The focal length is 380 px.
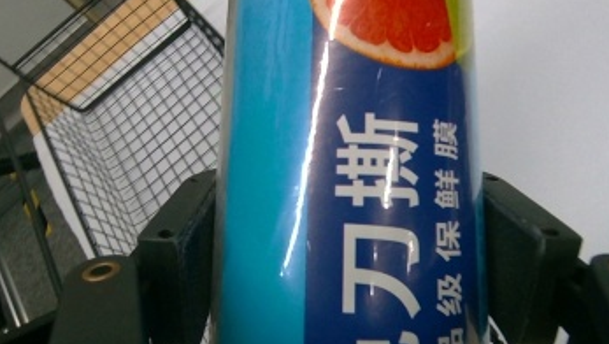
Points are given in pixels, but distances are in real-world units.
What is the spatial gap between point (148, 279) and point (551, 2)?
0.331 m

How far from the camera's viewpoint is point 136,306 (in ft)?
0.191

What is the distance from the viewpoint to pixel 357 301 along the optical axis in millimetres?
59

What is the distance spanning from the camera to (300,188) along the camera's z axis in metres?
0.064

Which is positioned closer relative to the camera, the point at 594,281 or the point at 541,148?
the point at 594,281

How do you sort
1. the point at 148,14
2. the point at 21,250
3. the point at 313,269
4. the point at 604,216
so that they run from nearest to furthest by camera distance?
the point at 313,269, the point at 604,216, the point at 148,14, the point at 21,250

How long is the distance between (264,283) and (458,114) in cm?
4.6

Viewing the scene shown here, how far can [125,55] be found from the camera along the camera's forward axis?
0.388 metres

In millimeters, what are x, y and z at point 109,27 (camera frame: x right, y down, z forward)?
(-208, -154, 401)

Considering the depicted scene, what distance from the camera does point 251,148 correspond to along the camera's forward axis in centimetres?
6.9

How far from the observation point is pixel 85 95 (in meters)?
0.381

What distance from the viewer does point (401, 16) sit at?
0.069m

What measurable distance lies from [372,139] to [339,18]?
2.3 centimetres

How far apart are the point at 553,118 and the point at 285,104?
252 mm

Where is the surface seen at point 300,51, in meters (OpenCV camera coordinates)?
(-0.001, -0.021, 0.068)

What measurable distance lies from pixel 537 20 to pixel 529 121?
8.3 cm

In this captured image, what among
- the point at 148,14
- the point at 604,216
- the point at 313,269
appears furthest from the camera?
the point at 148,14

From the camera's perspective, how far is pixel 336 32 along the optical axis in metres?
0.067

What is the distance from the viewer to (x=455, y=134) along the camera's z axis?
0.230 feet

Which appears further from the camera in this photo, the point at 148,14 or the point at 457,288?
the point at 148,14

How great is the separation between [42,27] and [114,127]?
4.112 ft

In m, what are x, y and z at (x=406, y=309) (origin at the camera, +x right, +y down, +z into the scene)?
(0.016, 0.022, 0.060)
